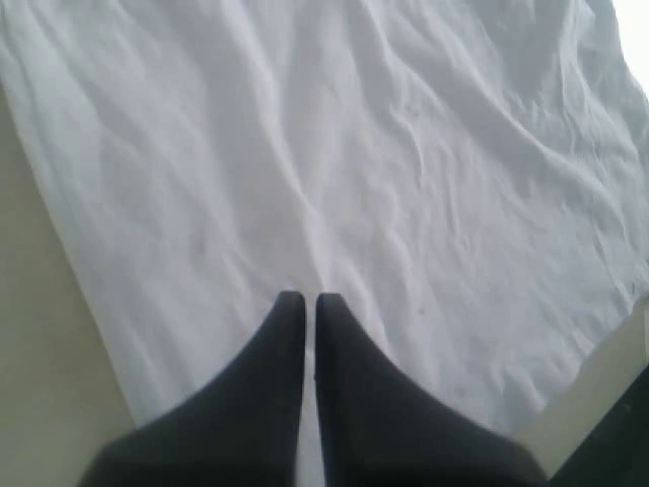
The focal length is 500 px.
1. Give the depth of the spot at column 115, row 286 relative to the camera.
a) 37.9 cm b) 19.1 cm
b
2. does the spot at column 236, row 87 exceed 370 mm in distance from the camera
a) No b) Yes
a
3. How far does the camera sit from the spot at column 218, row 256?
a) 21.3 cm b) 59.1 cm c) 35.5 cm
a
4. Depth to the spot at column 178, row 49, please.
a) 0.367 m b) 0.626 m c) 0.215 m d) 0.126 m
c
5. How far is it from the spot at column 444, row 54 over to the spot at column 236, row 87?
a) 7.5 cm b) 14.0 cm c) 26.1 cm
b
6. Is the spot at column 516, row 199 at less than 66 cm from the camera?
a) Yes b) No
a
